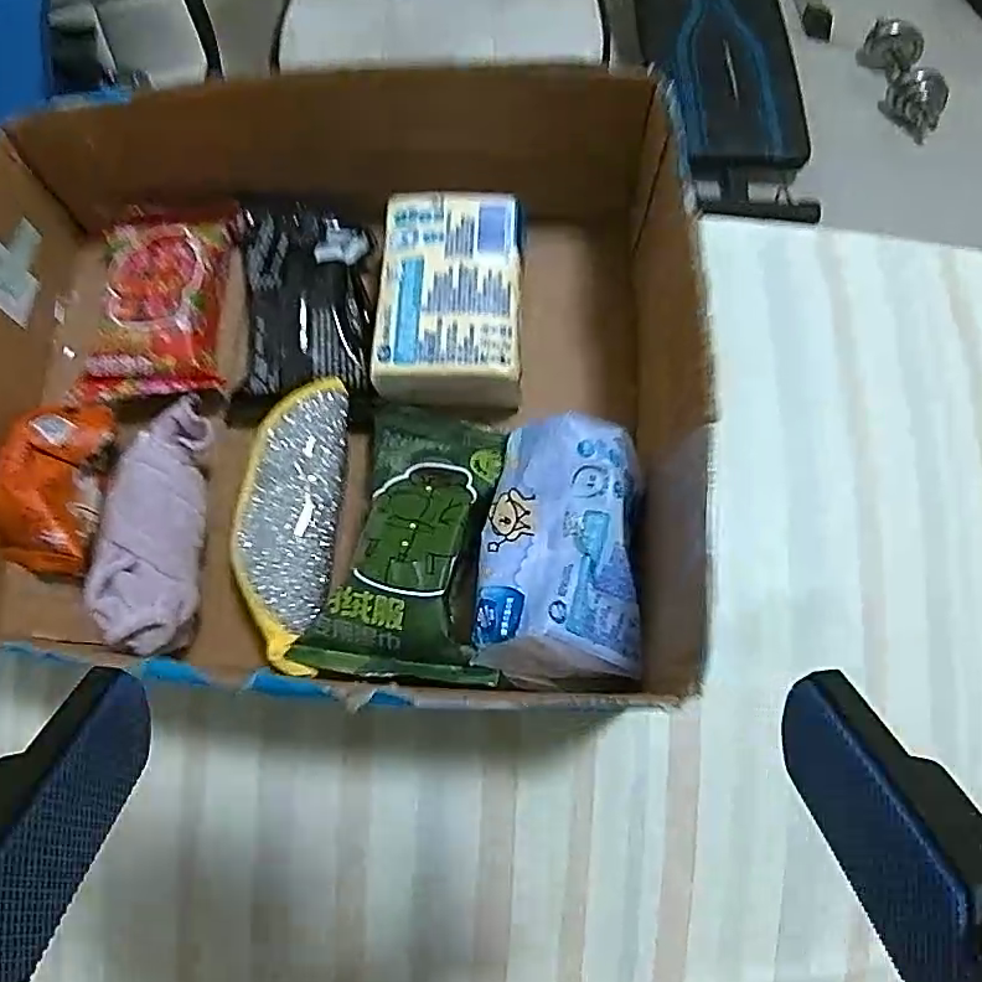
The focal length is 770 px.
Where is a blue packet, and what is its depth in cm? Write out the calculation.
Location: (554, 574)
Endpoints: (480, 549), (626, 546)
Span in the image = √((626 - 480)² + (549 - 546)²) = 146 px
True span ≈ 5.6 cm
Depth = focal length · true span / span in the image = 770 · 5.6 / 146 = 29.5 cm
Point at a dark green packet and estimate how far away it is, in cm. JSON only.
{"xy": [389, 619], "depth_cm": 28.7}
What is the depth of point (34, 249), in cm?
35.4
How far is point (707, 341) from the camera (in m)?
0.253
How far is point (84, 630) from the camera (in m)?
0.331
